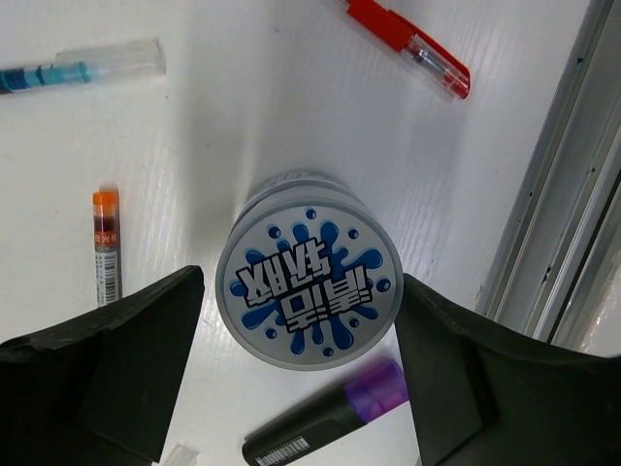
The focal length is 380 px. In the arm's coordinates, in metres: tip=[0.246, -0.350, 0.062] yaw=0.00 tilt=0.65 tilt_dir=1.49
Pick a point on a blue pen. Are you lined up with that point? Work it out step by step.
Blue pen: at (78, 70)
Where the gripper would land if lowered vertically: (294, 279)
Offset right in the image ~ -0.094 m
Offset up in the image ~ 0.083 m
Image right, in the arm's axes = (cos(yaw), sin(yaw)) = (cos(0.00), sin(0.00)) = (1.000, 0.000)
Image up, in the arm's axes = (-sin(yaw), cos(yaw)) = (0.000, 1.000)
Move = offset right * image right + offset up * image up = -0.094 * (1.000, 0.000) + 0.083 * (0.000, 1.000) = (-0.094, 0.083) m
Goal = tip + move = (0.246, -0.350) + (-0.094, 0.083) = (0.152, -0.267) m
Distance to move = sqrt((-0.094)**2 + 0.083**2) = 0.125 m
Lined up (within 0.02 m)? 0.125 >= 0.02, so no
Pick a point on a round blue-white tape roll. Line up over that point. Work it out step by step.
Round blue-white tape roll: at (309, 282)
Where the gripper would land if lowered vertically: (294, 279)
Offset right in the image ~ 0.004 m
Offset up in the image ~ 0.008 m
Image right, in the arm's axes = (cos(yaw), sin(yaw)) = (cos(0.00), sin(0.00)) = (1.000, 0.000)
Image up, in the arm's axes = (-sin(yaw), cos(yaw)) = (0.000, 1.000)
Move = offset right * image right + offset up * image up = 0.004 * (1.000, 0.000) + 0.008 * (0.000, 1.000) = (0.004, 0.008) m
Goal = tip + move = (0.246, -0.350) + (0.004, 0.008) = (0.250, -0.342) m
Distance to move = sqrt(0.004**2 + 0.008**2) = 0.009 m
Lined up before the move (within 0.02 m)? 0.009 < 0.02, so yes
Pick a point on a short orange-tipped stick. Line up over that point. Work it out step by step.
Short orange-tipped stick: at (106, 248)
Where the gripper would land if lowered vertically: (294, 279)
Offset right in the image ~ -0.092 m
Offset up in the image ~ 0.003 m
Image right, in the arm's axes = (cos(yaw), sin(yaw)) = (cos(0.00), sin(0.00)) = (1.000, 0.000)
Image up, in the arm's axes = (-sin(yaw), cos(yaw)) = (0.000, 1.000)
Move = offset right * image right + offset up * image up = -0.092 * (1.000, 0.000) + 0.003 * (0.000, 1.000) = (-0.092, 0.003) m
Goal = tip + move = (0.246, -0.350) + (-0.092, 0.003) = (0.154, -0.347) m
Distance to move = sqrt((-0.092)**2 + 0.003**2) = 0.092 m
Lined up before the move (within 0.02 m)? 0.092 >= 0.02, so no
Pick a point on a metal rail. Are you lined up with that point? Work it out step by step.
Metal rail: at (568, 193)
Where the gripper would land if lowered vertically: (294, 279)
Offset right in the image ~ 0.144 m
Offset up in the image ~ 0.027 m
Image right, in the arm's axes = (cos(yaw), sin(yaw)) = (cos(0.00), sin(0.00)) = (1.000, 0.000)
Image up, in the arm's axes = (-sin(yaw), cos(yaw)) = (0.000, 1.000)
Move = offset right * image right + offset up * image up = 0.144 * (1.000, 0.000) + 0.027 * (0.000, 1.000) = (0.144, 0.027) m
Goal = tip + move = (0.246, -0.350) + (0.144, 0.027) = (0.390, -0.323) m
Distance to move = sqrt(0.144**2 + 0.027**2) = 0.147 m
Lined up (within 0.02 m)? 0.147 >= 0.02, so no
